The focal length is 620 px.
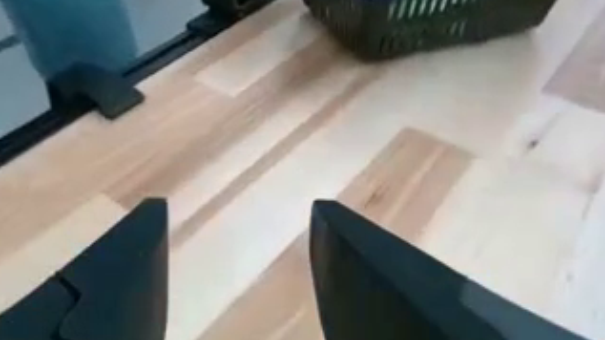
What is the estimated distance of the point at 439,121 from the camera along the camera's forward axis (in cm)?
33.8

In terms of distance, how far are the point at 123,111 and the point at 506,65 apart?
0.224m

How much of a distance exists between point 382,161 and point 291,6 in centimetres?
16.6

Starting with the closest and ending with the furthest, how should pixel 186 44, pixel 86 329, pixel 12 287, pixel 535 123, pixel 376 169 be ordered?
1. pixel 86 329
2. pixel 12 287
3. pixel 376 169
4. pixel 535 123
5. pixel 186 44

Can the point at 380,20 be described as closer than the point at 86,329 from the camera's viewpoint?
No

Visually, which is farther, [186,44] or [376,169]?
[186,44]

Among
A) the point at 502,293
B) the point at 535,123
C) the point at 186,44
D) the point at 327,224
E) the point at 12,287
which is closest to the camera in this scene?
the point at 327,224

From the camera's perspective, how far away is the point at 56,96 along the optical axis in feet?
1.080

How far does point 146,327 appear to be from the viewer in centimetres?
8.0

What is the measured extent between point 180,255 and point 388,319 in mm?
185

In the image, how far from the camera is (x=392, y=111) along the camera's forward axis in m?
0.341

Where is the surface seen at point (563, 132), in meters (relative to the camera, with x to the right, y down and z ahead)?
(0.128, -0.020, 0.338)

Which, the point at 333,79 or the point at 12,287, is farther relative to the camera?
the point at 333,79

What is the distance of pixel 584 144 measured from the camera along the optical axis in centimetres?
33.2

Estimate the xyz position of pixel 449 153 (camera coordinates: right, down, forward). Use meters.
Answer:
(0.069, -0.009, 0.318)

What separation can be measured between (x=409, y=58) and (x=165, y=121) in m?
0.155

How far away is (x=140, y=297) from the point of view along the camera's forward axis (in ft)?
0.243

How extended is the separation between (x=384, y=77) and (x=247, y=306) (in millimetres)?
179

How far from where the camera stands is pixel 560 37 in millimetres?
416

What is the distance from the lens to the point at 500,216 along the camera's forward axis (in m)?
0.288

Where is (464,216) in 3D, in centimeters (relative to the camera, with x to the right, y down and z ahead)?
(6.7, 1.9, 28.5)

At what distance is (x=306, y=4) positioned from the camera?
1.400ft

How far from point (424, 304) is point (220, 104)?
0.272 meters
